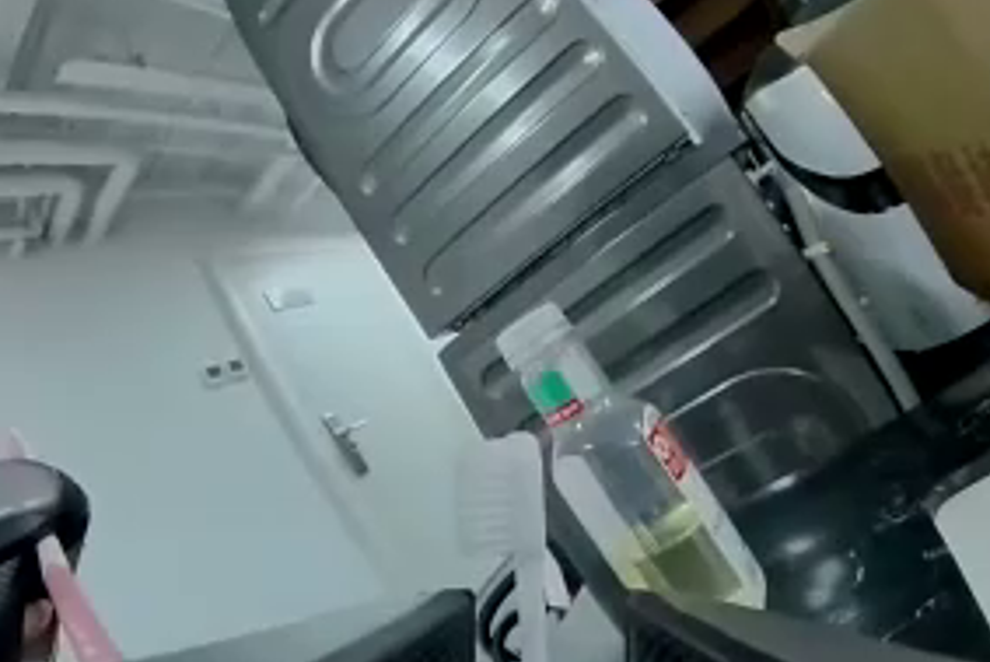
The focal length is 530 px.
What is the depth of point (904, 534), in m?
0.244
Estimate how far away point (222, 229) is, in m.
2.412
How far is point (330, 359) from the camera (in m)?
2.544
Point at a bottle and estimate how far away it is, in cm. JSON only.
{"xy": [624, 474], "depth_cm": 27.0}
